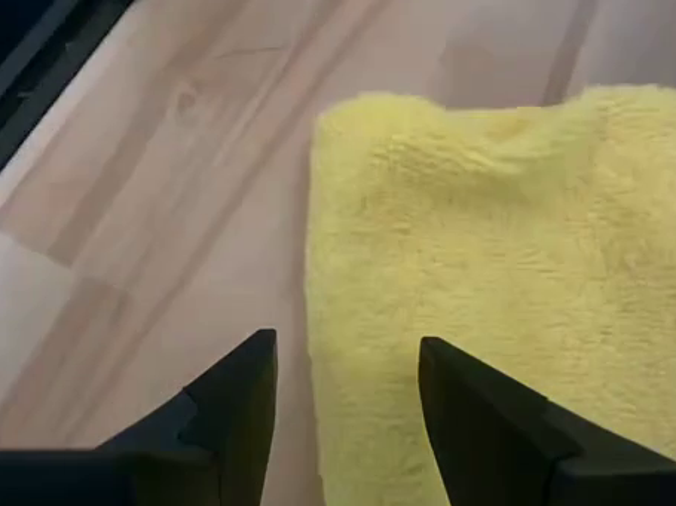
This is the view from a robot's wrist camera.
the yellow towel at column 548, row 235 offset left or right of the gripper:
5.7 cm right
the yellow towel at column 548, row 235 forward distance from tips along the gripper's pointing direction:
3.2 cm
